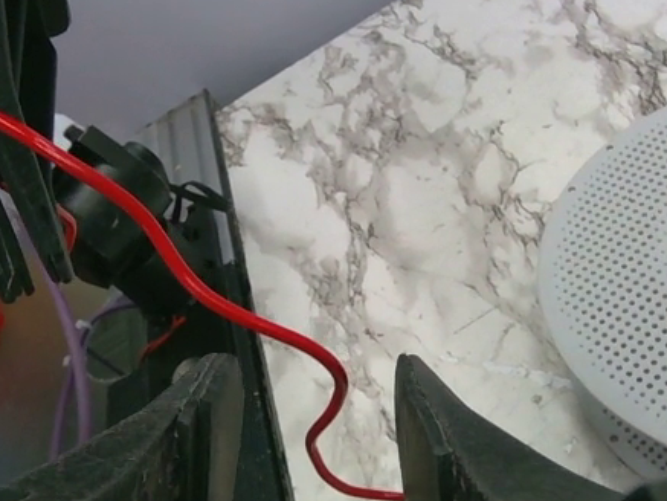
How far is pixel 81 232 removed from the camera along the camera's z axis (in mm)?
413

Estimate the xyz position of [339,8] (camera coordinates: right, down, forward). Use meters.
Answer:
(0.007, -0.253, 0.708)

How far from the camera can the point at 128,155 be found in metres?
0.431

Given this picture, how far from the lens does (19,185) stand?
13.3 cm

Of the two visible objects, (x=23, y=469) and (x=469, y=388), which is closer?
(x=469, y=388)

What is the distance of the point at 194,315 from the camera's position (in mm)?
501

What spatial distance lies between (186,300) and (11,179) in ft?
1.227

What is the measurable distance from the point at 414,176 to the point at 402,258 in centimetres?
7.6

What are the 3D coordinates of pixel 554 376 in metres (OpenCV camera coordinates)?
(0.116, 0.066, 0.343)

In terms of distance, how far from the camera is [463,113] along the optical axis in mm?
509

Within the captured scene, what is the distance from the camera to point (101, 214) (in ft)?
1.368

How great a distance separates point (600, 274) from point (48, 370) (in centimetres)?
45.5

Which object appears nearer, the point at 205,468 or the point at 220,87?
the point at 205,468

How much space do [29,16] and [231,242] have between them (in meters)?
0.375

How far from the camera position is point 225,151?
2.098 feet

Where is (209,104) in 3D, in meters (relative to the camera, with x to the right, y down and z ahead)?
(-0.132, -0.156, 0.720)

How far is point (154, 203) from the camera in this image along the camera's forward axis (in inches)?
17.48

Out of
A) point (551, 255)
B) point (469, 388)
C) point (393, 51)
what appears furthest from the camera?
point (393, 51)

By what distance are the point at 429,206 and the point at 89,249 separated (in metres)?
0.227

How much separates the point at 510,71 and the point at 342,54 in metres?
0.192

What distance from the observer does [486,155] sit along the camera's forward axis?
1.537ft

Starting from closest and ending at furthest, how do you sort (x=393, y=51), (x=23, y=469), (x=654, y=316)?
1. (x=654, y=316)
2. (x=23, y=469)
3. (x=393, y=51)
